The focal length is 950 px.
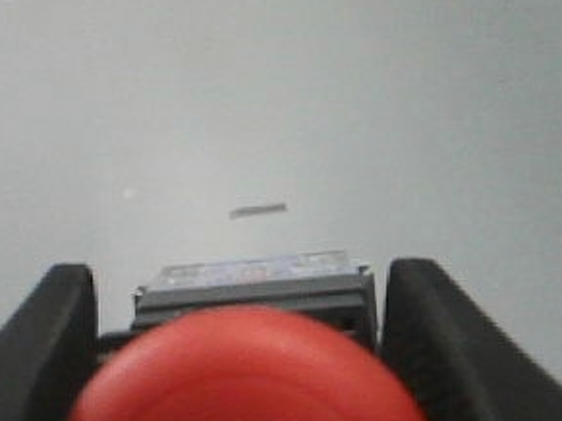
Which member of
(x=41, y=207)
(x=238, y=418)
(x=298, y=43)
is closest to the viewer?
(x=238, y=418)

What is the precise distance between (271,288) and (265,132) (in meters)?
1.283

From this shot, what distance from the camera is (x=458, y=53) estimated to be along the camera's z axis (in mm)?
1681

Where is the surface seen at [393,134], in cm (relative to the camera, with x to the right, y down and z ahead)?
(18.2, -12.4, 155.2)

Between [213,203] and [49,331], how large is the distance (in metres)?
1.352

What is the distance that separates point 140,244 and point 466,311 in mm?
1309

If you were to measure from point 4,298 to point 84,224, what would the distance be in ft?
0.519

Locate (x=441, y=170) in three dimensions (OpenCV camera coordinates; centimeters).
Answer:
(24.9, -6.2, 150.1)

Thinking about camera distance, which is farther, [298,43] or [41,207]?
[298,43]

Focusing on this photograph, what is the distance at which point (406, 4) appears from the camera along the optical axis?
1769 mm

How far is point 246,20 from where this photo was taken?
1.729 meters

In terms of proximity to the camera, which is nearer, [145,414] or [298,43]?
[145,414]

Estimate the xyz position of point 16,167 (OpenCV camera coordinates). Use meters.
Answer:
(-0.414, -0.067, 1.486)

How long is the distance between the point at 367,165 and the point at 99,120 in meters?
0.444

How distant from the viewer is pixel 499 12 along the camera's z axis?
1757 mm

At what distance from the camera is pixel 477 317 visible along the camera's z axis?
0.348 feet

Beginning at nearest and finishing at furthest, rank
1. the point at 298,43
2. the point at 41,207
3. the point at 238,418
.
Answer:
1. the point at 238,418
2. the point at 41,207
3. the point at 298,43

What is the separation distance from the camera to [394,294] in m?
0.120

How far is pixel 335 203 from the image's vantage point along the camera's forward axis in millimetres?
1454

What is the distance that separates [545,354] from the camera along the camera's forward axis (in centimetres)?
130.1

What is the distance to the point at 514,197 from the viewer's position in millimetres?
1472

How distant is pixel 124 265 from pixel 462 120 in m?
0.603

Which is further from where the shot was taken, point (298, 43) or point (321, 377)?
point (298, 43)
